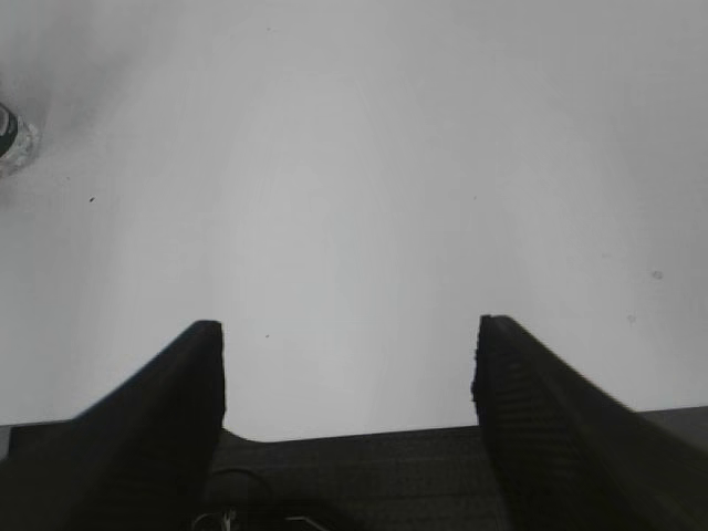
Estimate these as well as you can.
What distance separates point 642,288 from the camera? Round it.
37cm

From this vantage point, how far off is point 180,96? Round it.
45cm

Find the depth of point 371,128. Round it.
43cm

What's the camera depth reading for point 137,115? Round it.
45cm

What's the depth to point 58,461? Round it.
7cm

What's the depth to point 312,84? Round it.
45cm

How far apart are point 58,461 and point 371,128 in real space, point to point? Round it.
39cm

